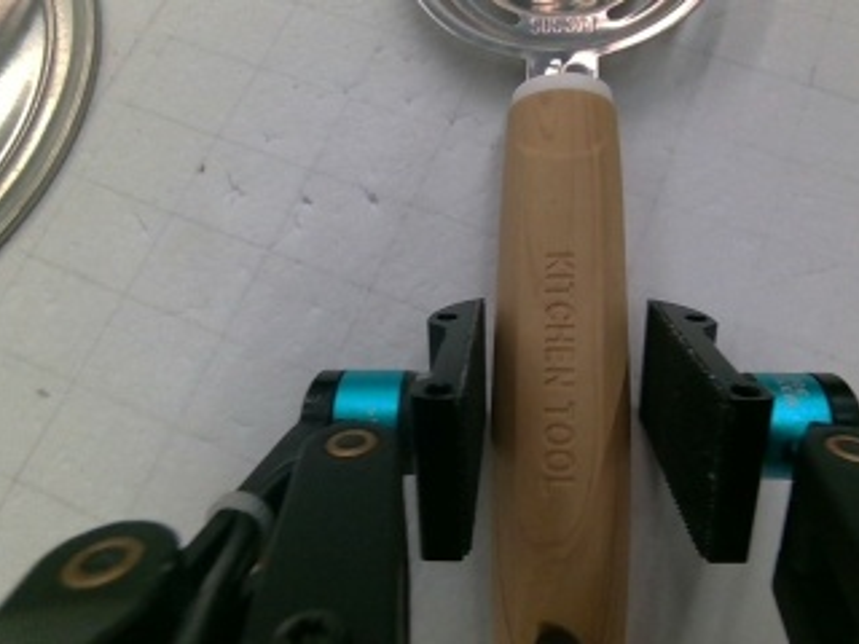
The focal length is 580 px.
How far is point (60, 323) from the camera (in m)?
0.12
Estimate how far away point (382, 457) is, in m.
0.06
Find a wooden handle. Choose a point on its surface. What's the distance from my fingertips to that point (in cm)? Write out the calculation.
Where the fingertips would meet: at (560, 360), depth ≈ 11.4 cm
Wooden handle: at (562, 309), depth ≈ 8.8 cm
Ahead = object depth - fingertip depth = 8.8 - 11.4 = -2.6 cm
Right of the fingertips ≈ -0.2 cm
Down from the fingertips ≈ -0.9 cm
Straight-line distance = sqrt(ahead^2 + right^2 + down^2) = sqrt((-2.6)^2 + (-0.2)^2 + (-0.9)^2) = 2.8 cm
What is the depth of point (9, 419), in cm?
11.2
